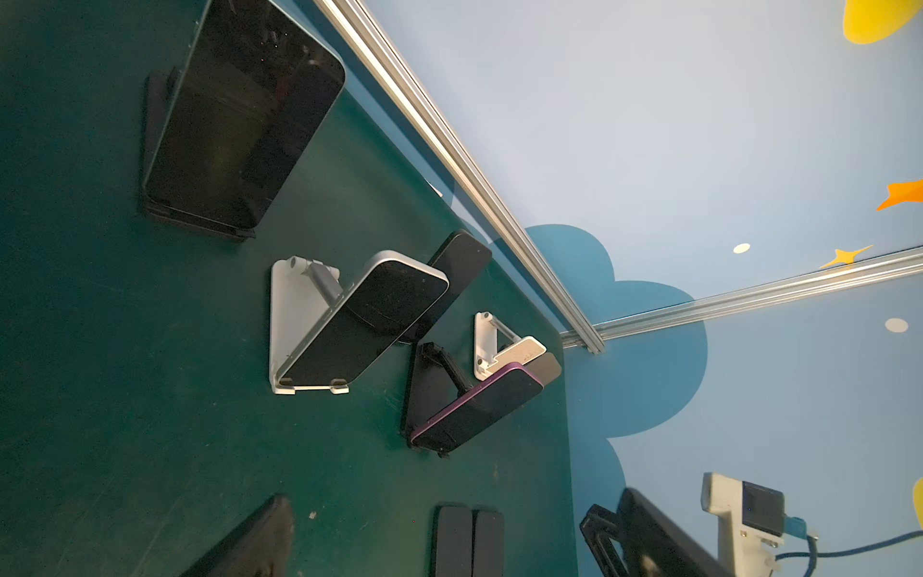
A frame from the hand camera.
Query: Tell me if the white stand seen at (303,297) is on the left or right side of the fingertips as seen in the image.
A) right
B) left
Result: B
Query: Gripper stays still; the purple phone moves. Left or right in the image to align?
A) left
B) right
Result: A
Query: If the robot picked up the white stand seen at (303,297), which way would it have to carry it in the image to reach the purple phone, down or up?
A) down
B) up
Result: A
